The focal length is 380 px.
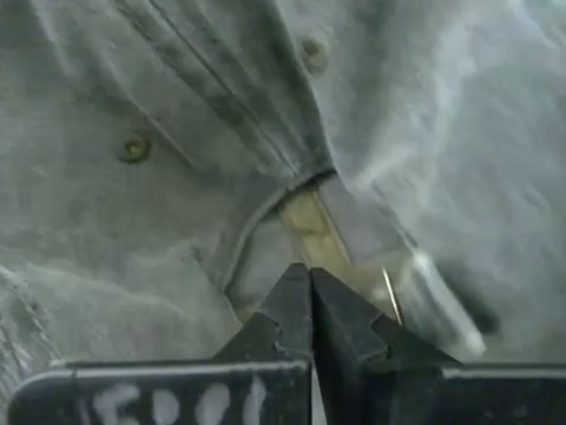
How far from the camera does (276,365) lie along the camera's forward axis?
0.119ft

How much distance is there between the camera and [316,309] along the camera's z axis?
0.286ft

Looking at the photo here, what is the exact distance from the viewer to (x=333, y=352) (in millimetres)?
77

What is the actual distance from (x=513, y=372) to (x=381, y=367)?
2.3 centimetres

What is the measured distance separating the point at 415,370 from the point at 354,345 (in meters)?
0.022

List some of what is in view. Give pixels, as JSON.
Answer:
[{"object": "hat", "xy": [133, 177]}]

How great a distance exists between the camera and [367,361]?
0.197ft

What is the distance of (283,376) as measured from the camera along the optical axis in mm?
36

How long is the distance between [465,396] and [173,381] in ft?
0.092

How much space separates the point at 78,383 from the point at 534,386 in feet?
0.143

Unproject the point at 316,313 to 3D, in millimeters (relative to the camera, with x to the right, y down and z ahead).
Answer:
(8, 23, 87)

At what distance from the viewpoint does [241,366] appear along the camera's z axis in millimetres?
36

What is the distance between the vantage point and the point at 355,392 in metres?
0.065

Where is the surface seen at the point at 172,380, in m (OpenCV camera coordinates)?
(-0.010, 0.016, 0.036)

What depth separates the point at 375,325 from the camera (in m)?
0.071
